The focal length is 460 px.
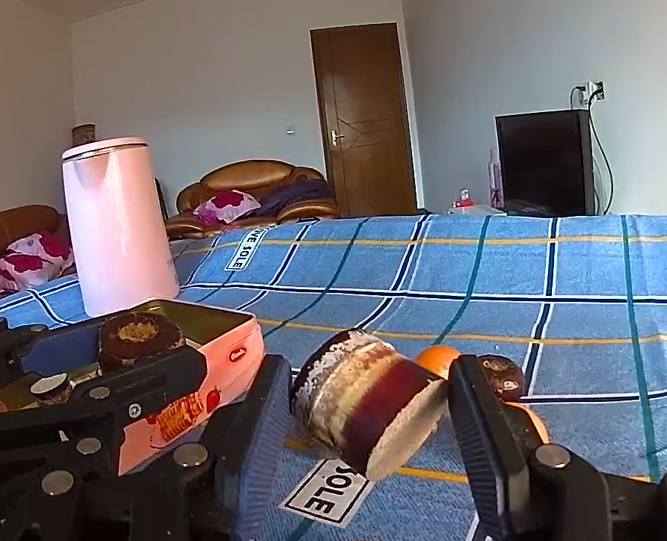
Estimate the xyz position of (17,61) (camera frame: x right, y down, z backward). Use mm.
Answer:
(-2922, -1827, -3123)

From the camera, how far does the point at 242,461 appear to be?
0.075 meters

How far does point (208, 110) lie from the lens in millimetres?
4211

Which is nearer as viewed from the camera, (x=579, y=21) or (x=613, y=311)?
(x=613, y=311)

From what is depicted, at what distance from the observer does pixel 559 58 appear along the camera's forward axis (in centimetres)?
169.9

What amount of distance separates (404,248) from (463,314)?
13.0 centimetres

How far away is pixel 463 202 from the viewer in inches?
100.24

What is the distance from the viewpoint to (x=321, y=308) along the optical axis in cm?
46.6

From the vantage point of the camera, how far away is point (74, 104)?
4064 millimetres

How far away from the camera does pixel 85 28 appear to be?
12.735 ft

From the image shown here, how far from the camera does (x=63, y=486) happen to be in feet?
0.204

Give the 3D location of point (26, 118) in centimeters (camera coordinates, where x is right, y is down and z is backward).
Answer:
(-282.6, -132.6, -333.2)

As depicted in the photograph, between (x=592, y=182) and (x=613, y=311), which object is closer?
(x=613, y=311)

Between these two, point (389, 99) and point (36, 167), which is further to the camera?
point (389, 99)

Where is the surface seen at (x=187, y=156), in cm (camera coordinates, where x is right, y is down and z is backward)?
(-145.8, -110.8, -429.1)

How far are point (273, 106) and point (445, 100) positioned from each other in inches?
68.01

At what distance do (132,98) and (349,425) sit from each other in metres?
4.832

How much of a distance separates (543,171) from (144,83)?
3.929 m

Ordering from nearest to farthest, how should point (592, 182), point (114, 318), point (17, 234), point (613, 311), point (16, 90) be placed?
1. point (114, 318)
2. point (613, 311)
3. point (592, 182)
4. point (17, 234)
5. point (16, 90)

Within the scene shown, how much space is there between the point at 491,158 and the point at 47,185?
12.440 ft

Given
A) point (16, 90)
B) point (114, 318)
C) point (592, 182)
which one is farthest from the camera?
point (16, 90)

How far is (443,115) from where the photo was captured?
3.545 meters

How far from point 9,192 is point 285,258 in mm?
3755
